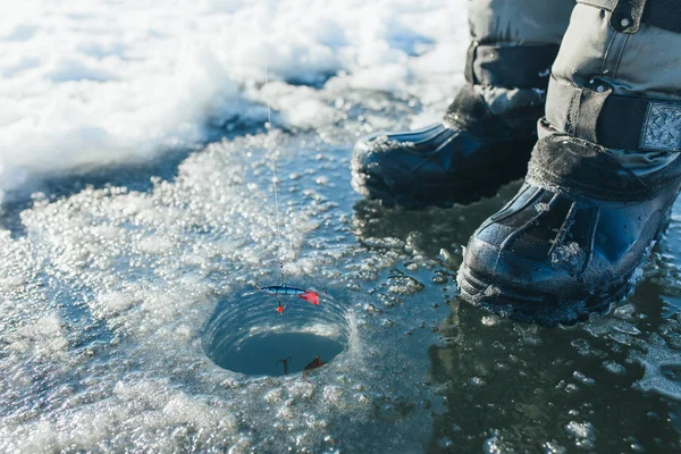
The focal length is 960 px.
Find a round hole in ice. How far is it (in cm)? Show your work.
Location: (274, 334)
Endpoints: (202, 337), (350, 330)
Span in pixels = √((350 - 202)² + (337 - 330)²) = 148 px
True span ≈ 15.3 cm
Distance from the camera = focal length × true span / span in pixels = 960 × 15.3 / 148 = 99.2 cm
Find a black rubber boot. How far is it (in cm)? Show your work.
Location: (447, 157)
Endpoints: (352, 182), (534, 132)
Span in pixels = √((534 - 352)² + (182 - 132)²) = 189 px
True span ≈ 23.3 cm
Distance from the camera = focal length × true span / span in pixels = 960 × 23.3 / 189 = 118.3 cm
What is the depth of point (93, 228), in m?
1.173
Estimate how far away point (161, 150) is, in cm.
138.6
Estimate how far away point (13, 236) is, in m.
1.156
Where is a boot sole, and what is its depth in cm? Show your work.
Location: (547, 302)
Endpoints: (465, 300), (636, 282)
Span in pixels = √((636 - 465)² + (300 - 282)²) = 172 px
True span ≈ 17.1 cm
Distance from the camera = focal length × true span / span in pixels = 960 × 17.1 / 172 = 95.4 cm
